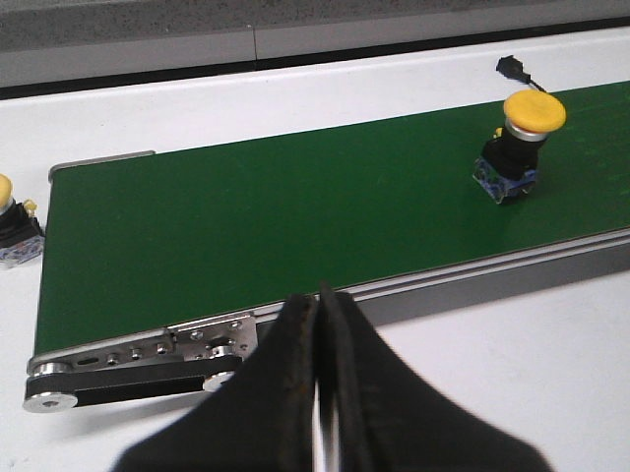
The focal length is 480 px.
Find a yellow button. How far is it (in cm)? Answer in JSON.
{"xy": [535, 110], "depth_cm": 31.0}
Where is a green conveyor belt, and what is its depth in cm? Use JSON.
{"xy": [162, 240], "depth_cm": 33.3}
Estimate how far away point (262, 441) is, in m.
0.061
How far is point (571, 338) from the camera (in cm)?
36.8
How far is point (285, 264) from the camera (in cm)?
32.3
